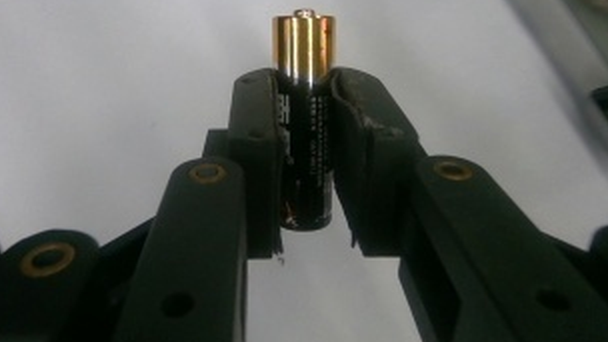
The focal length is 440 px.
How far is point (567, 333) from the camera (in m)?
0.043
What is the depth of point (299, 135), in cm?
9.1
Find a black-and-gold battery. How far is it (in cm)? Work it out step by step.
Location: (303, 31)
Edge pixels: (303, 11), (303, 231)
Apparent size = 231 - 11 = 220 px
Physical size: about 4.6 cm
Depth = focal length * physical size / apparent size = 440 * 4.6 / 220 = 9.2 cm
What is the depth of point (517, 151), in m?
0.137
